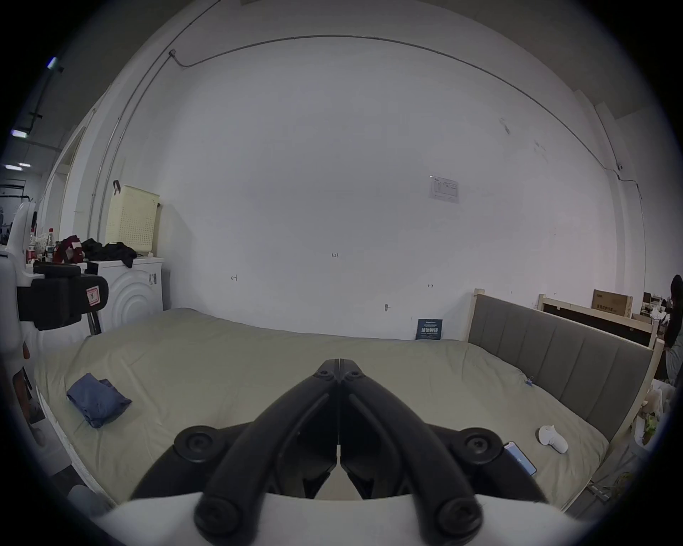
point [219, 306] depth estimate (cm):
119.1
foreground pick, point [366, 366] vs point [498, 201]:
point [366, 366]
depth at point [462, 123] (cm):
109.6
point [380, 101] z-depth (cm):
109.2
